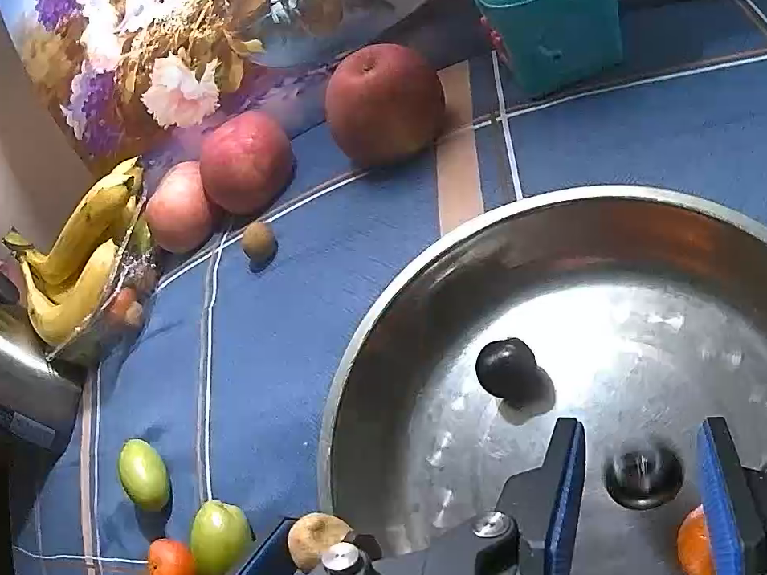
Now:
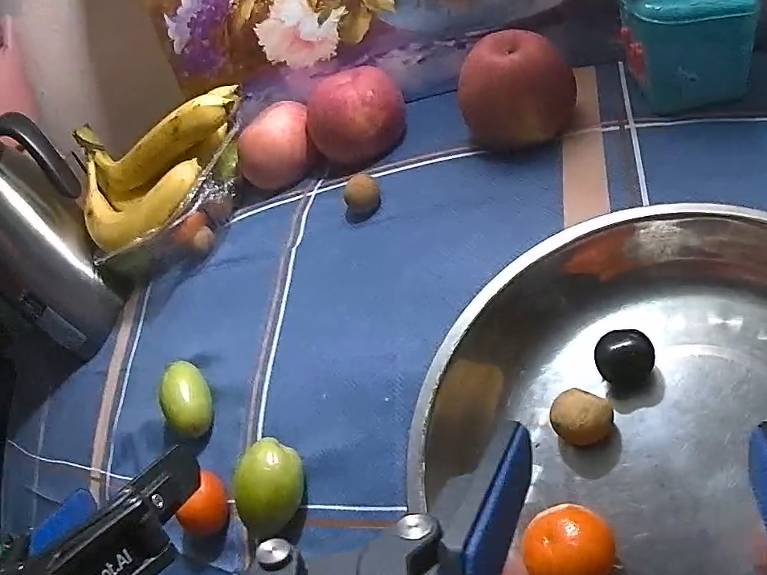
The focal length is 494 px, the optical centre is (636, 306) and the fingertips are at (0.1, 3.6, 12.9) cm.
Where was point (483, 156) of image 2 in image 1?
[365, 178]
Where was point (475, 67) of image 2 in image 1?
[336, 93]
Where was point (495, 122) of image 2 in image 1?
[366, 143]
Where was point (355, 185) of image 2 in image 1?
[250, 235]
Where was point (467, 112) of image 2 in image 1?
[339, 138]
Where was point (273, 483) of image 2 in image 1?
[221, 543]
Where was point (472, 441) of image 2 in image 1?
[380, 474]
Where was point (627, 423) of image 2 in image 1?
[524, 433]
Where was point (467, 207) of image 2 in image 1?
[354, 234]
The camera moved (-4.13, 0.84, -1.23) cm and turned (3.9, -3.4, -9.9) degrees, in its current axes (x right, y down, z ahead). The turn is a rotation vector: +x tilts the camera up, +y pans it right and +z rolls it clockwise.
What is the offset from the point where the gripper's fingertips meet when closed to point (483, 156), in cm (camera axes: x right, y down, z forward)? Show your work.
Same point in image 1: (365, 178)
Lens distortion: too large to triangulate
Estimated depth ≈ 29.9 cm
Right of the camera ≈ -10.0 cm
Down from the camera ≈ -9.8 cm
Offset = (right, down, depth) - fingertips = (-10.0, -9.8, 29.9) - (0.1, 3.6, 12.9) = (-10.1, -13.4, 17.0) cm
Between the fingers? no
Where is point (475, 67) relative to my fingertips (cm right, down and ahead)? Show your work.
Same point in image 1: (336, 93)
Lens distortion: too large to triangulate
Estimated depth ≈ 25.9 cm
Right of the camera ≈ -9.6 cm
Down from the camera ≈ -14.3 cm
Offset = (right, down, depth) - fingertips = (-9.6, -14.3, 25.9) - (0.1, 3.6, 12.9) = (-9.7, -17.9, 13.0) cm
Between the fingers? no
